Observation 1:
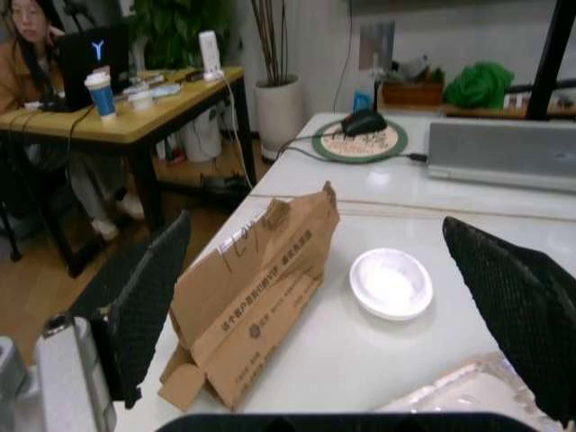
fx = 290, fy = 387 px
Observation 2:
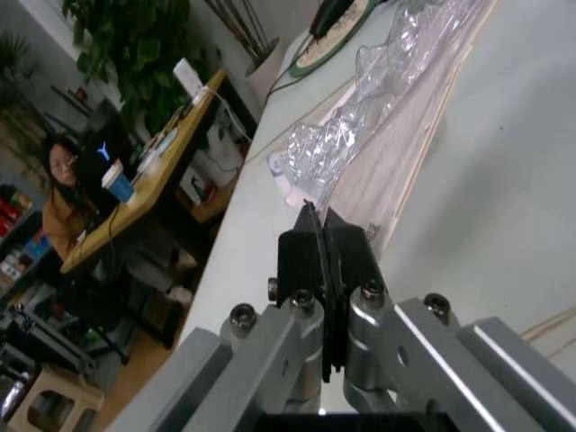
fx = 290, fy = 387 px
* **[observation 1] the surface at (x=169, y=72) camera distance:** 1.74m.
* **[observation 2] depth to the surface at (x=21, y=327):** 2.20m.
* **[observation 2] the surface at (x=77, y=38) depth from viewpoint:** 2.20m.
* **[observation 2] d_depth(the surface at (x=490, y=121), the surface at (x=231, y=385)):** 0.17m.
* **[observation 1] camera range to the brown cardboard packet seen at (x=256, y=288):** 0.34m.
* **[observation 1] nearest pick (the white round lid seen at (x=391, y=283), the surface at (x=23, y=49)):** The white round lid seen at (x=391, y=283).
